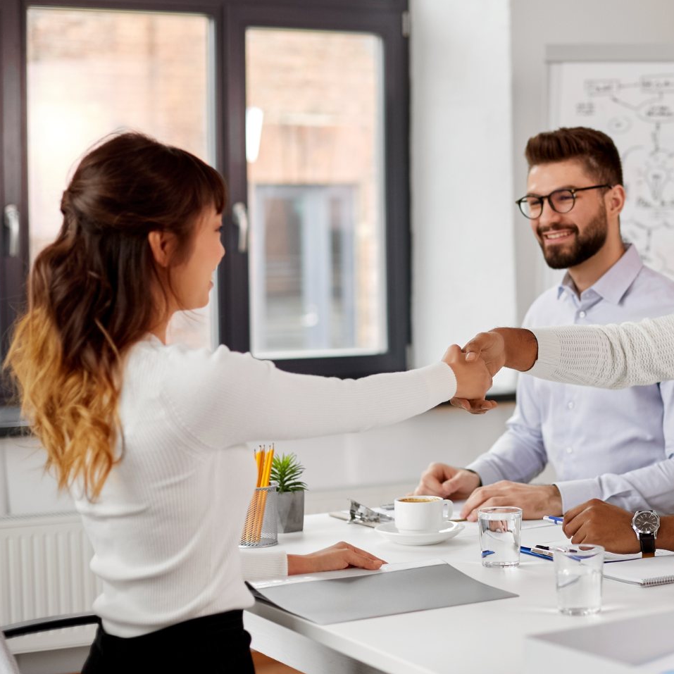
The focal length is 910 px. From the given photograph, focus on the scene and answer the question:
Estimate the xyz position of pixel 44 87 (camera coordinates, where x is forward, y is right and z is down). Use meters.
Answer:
(3.20, -1.03, -0.88)

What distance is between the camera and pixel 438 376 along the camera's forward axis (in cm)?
141

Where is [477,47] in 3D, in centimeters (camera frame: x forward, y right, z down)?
(334, 52, -106)

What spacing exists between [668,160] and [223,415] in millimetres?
2547

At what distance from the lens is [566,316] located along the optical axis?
240 centimetres

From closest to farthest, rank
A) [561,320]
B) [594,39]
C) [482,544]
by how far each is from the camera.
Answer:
[482,544], [561,320], [594,39]

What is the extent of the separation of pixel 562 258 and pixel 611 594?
1162 mm

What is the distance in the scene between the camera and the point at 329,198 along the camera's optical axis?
3.54 m

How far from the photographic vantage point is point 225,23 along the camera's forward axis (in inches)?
131

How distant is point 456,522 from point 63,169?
211 cm

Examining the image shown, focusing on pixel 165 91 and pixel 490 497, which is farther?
pixel 165 91

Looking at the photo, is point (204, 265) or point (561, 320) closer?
point (204, 265)

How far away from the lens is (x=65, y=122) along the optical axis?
323 centimetres

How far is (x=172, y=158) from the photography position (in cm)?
123

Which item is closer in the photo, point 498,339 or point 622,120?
point 498,339

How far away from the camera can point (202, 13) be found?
3.31 meters

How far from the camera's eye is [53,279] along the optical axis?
121 cm

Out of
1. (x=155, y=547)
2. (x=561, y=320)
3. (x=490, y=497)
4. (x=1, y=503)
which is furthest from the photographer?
(x=1, y=503)

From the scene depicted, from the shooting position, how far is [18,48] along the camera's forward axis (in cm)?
313

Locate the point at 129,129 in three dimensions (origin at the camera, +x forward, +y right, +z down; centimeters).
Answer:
(129, -29, -29)

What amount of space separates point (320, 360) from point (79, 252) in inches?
90.1

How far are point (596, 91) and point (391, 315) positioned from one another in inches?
43.6

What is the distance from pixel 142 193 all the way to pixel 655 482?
1.30 metres
